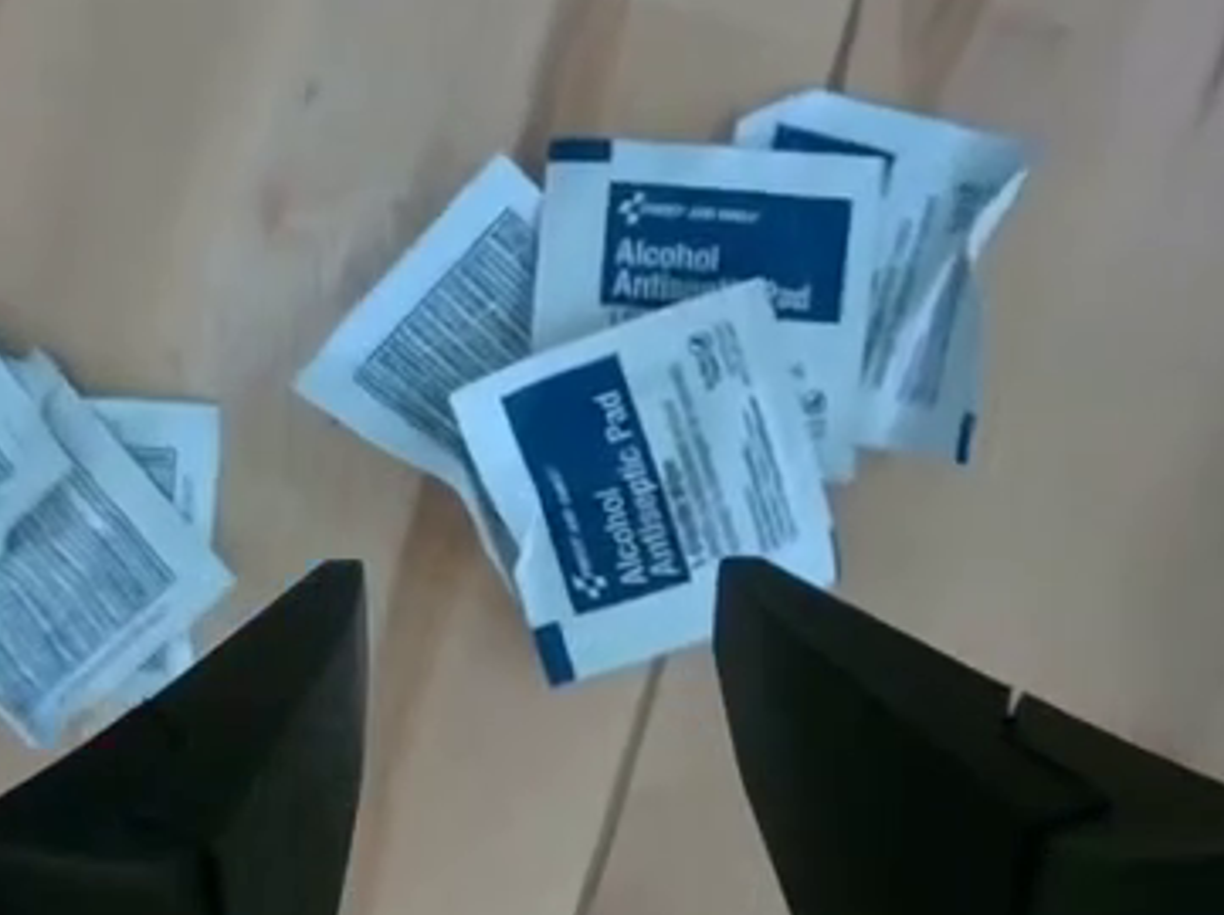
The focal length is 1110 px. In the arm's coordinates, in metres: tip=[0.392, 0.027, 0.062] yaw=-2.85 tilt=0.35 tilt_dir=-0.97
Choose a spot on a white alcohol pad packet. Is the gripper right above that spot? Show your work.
White alcohol pad packet: pixel (639, 435)
Spot straight below the gripper: (574, 545)
Gap right in the image ≈ 0.009 m
Gap up in the image ≈ 0.017 m
Image right, in the arm's axes = (cos(yaw), sin(yaw)) = (cos(-2.85), sin(-2.85)) = (-0.958, -0.287)
Image up, in the arm's axes = (-sin(yaw), cos(yaw)) = (0.287, -0.958)
Move = gap right · image right + gap up · image up = 0.009 · (-0.958, -0.287) + 0.017 · (0.287, -0.958) = (-0.004, -0.019) m
Goal = tip + move = (0.392, 0.027) + (-0.004, -0.019) = (0.388, 0.008) m
Distance to move = √((-0.004)² + (-0.019)²) = 0.019 m
Lined up (within 0.02 m)? 0.019 < 0.02, so yes
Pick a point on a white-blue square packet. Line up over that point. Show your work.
White-blue square packet: pixel (954, 167)
Spot straight below the gripper: (574, 545)
Gap right in the image ≈ 0.057 m
Gap up in the image ≈ 0.058 m
Image right, in the arm's axes = (cos(yaw), sin(yaw)) = (cos(-2.85), sin(-2.85)) = (-0.958, -0.287)
Image up, in the arm's axes = (-sin(yaw), cos(yaw)) = (0.287, -0.958)
Move = gap right · image right + gap up · image up = 0.057 · (-0.958, -0.287) + 0.058 · (0.287, -0.958) = (-0.038, -0.072) m
Goal = tip + move = (0.392, 0.027) + (-0.038, -0.072) = (0.354, -0.045) m
Distance to move = √((-0.038)² + (-0.072)²) = 0.081 m
Lined up before the move (within 0.02 m)? 0.081 ≥ 0.02, so no
